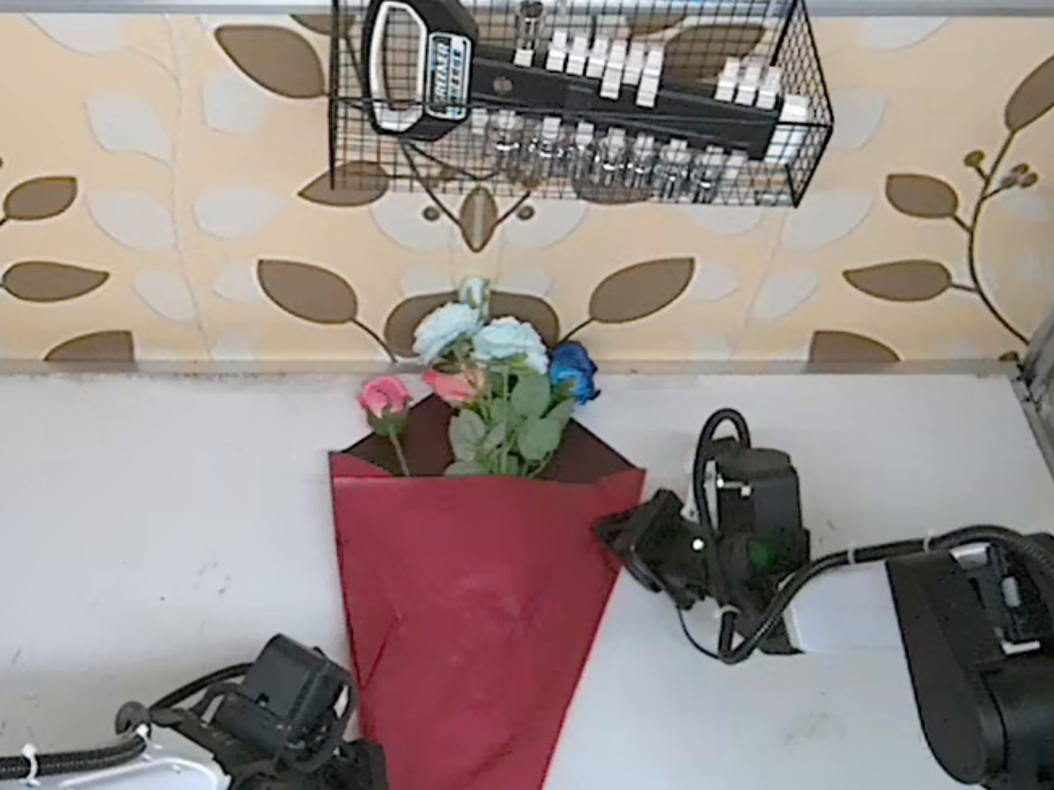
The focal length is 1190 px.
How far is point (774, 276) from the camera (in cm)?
117.6
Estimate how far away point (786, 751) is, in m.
0.958
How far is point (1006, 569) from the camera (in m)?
0.677
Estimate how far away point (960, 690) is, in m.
0.608
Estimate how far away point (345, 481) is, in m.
1.117
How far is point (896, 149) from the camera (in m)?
1.065
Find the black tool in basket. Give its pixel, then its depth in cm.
(428, 70), 87.7 cm
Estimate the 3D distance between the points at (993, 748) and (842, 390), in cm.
68.1
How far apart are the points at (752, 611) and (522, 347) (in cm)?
37.6
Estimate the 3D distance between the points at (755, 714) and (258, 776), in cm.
46.8
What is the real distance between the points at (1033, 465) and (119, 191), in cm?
91.0
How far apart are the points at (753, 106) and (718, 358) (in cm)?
45.2
